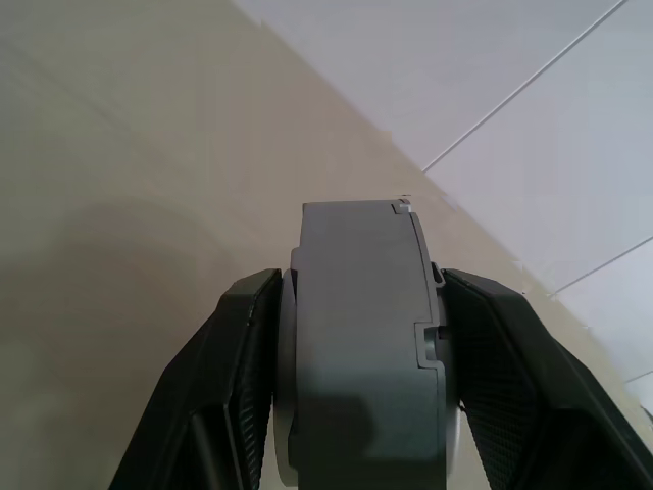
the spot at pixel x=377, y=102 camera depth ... 565 millimetres
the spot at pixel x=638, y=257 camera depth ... 706 millimetres
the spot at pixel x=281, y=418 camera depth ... 74 millimetres
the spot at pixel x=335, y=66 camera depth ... 540 millimetres
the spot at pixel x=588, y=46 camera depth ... 512 millimetres
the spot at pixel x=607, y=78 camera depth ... 532 millimetres
